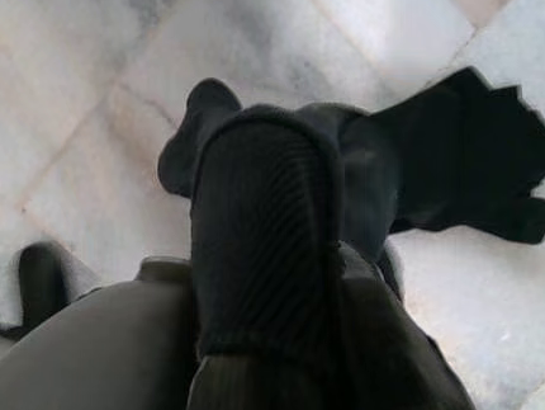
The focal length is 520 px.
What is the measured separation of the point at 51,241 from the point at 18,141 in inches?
5.14

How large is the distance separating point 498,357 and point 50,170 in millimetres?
577

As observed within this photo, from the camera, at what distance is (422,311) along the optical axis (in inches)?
24.14

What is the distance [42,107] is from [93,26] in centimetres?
11.6

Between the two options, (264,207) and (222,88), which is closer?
(264,207)

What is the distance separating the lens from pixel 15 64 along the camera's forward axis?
60.6 centimetres

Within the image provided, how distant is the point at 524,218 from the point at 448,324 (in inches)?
5.68

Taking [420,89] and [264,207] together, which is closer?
[264,207]

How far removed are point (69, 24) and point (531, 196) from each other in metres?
0.573

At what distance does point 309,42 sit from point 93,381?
1.848ft

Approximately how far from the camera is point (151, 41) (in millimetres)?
606

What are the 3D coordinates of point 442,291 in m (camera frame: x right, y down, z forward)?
(0.195, 0.100, 0.613)

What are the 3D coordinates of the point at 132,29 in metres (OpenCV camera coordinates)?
(-0.168, -0.210, 0.606)

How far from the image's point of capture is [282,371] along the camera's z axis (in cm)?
6.1

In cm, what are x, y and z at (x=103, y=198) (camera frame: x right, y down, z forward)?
(-20.8, -0.8, 61.4)

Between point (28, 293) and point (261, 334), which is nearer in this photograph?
point (261, 334)

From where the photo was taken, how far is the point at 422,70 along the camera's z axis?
60.8 centimetres

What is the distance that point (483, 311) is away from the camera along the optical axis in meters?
0.614

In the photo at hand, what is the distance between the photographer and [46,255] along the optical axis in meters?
0.604

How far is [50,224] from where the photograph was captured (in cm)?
61.5

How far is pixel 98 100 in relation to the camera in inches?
23.97
